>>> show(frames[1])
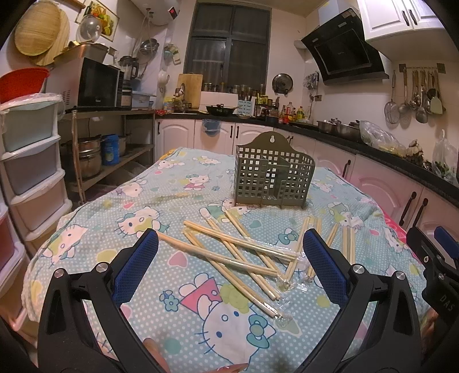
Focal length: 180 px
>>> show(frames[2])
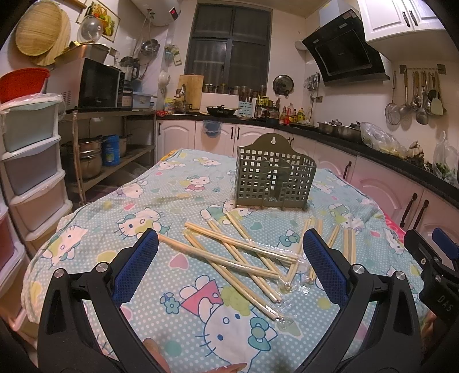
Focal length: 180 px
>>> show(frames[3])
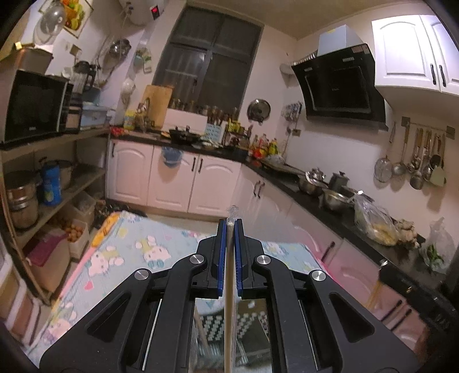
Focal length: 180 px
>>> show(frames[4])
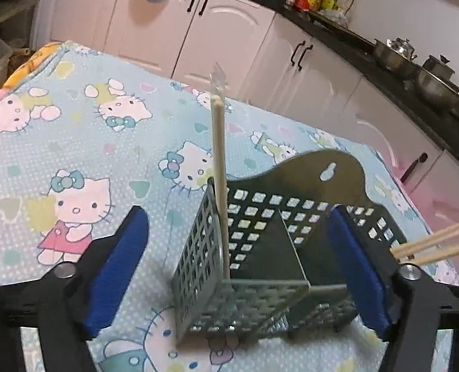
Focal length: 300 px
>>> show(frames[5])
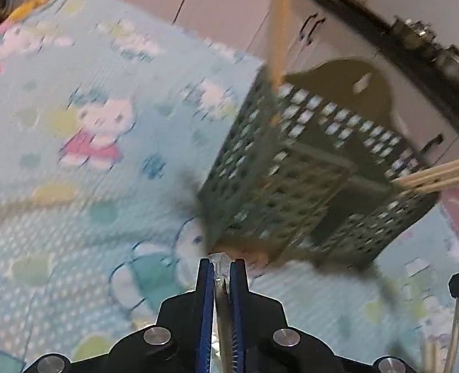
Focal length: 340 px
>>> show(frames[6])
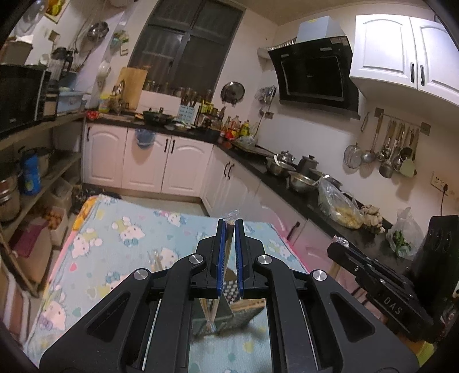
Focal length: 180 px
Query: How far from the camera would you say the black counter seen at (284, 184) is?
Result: 0.85 meters
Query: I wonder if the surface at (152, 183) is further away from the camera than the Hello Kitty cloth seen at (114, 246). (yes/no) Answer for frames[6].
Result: yes
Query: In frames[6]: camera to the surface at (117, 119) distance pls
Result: 1.23 meters
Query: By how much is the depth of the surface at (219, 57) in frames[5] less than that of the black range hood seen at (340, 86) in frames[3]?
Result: 0.44 meters
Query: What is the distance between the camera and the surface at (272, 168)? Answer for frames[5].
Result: 0.20 meters
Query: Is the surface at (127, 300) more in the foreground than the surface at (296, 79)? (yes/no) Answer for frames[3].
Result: yes
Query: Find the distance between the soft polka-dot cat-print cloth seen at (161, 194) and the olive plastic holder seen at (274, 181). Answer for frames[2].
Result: 0.26 meters
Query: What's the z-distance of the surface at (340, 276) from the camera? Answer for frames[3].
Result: 0.51 meters
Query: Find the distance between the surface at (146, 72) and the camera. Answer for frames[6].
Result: 1.52 meters
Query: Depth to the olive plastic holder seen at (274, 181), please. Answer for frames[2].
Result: 0.39 meters
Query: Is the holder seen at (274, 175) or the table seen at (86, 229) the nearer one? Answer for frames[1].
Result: the table
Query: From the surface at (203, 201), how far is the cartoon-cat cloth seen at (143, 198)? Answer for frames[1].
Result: 0.13 meters
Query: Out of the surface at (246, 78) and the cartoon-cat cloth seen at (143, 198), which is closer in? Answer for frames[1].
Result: the cartoon-cat cloth seen at (143, 198)
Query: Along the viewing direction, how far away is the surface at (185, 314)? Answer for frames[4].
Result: 0.21 meters
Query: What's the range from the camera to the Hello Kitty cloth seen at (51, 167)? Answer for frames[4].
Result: 0.28 meters
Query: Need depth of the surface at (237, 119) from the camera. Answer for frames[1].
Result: 1.70 meters
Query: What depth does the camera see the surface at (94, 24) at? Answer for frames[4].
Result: 1.23 meters
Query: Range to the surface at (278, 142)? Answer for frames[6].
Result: 1.67 meters
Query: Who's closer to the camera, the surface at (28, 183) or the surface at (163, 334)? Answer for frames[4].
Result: the surface at (163, 334)
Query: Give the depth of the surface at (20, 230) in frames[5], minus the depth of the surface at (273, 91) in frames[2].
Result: -1.91 meters
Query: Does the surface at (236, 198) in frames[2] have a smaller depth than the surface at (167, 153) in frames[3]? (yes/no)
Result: yes
